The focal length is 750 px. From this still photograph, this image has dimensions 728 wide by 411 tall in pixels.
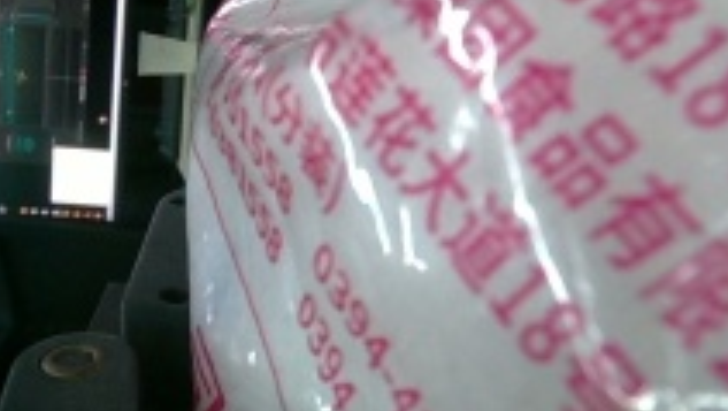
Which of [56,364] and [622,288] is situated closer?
[622,288]

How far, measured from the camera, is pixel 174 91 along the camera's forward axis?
1693mm

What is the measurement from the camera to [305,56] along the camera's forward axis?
0.240 ft

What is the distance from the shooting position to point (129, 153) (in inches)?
75.29

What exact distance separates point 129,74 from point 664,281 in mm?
1953

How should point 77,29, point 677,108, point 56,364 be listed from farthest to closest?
point 77,29, point 56,364, point 677,108

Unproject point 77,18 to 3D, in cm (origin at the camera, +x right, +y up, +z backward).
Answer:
(-72.3, 47.0, -184.2)

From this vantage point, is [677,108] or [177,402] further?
[177,402]

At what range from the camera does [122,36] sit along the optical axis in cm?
187.2

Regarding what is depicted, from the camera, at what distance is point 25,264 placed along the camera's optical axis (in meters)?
2.13

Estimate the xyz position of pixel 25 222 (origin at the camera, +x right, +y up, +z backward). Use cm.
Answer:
(-90.6, -4.5, -191.7)

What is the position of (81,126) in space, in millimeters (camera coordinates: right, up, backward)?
(-733, 206, -1880)

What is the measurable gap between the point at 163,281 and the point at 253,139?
0.04 metres

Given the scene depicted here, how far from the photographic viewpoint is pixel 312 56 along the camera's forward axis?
72 millimetres

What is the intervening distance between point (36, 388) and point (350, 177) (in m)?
0.04

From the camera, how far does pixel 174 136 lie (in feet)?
5.71

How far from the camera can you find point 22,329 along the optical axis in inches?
87.69

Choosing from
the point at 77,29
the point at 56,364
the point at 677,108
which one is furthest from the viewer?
the point at 77,29

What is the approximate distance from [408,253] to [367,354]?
0.01 metres

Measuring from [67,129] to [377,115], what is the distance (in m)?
1.98

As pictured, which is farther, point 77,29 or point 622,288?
point 77,29

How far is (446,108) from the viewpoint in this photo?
6.5cm

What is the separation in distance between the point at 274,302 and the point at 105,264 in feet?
7.22
